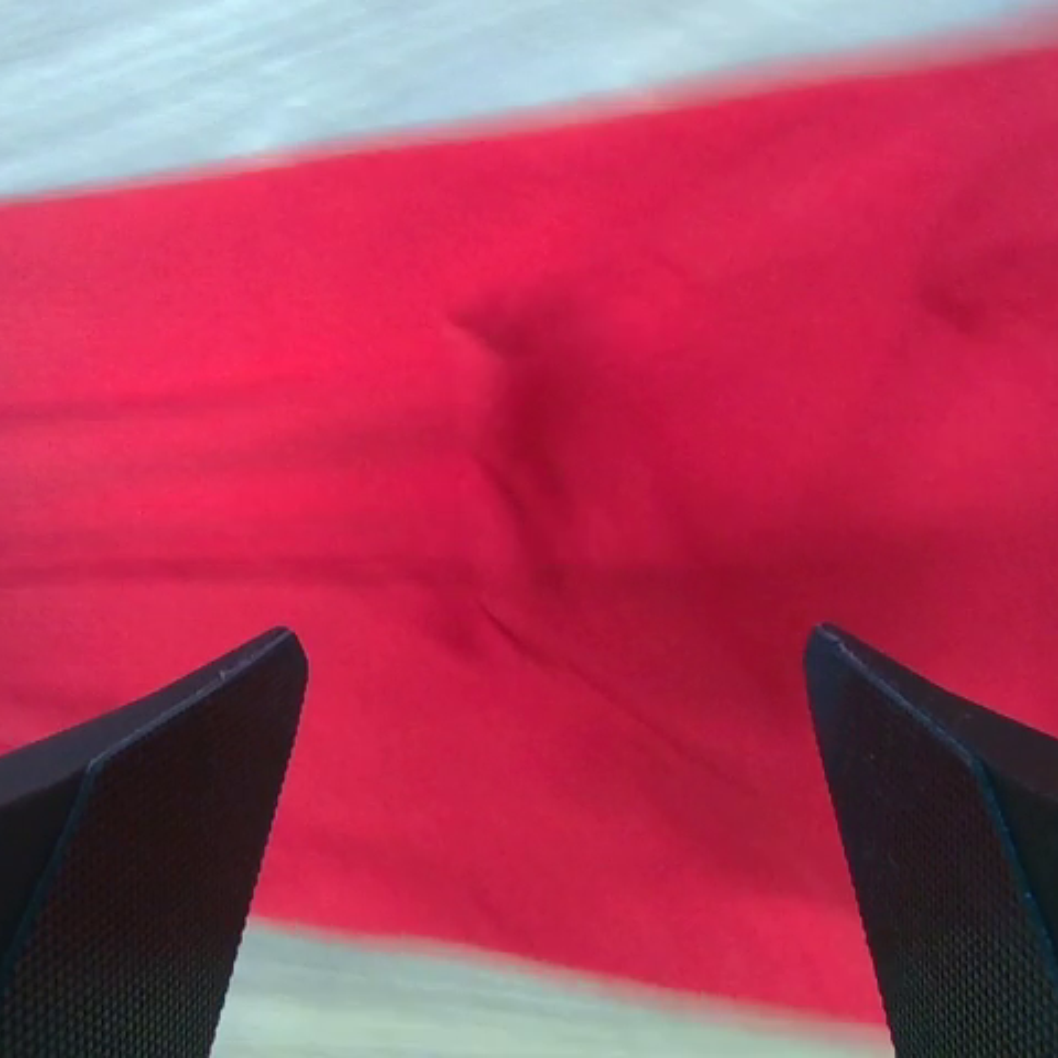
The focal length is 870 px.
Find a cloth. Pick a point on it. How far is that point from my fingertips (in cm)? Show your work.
Where the fingertips would meet: pixel (548, 648), depth ≈ 14.9 cm
Cloth: pixel (549, 417), depth ≈ 21.6 cm
Ahead = object depth - fingertip depth = 21.6 - 14.9 = 6.7 cm
Right of the fingertips ≈ -0.2 cm
Down from the fingertips ≈ -4.8 cm
Distance = sqrt(ahead^2 + right^2 + down^2) = sqrt(6.7^2 + (-0.2)^2 + (-4.8)^2) = 8.2 cm
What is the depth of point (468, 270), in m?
0.218
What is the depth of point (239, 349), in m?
0.239
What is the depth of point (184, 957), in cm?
10.5
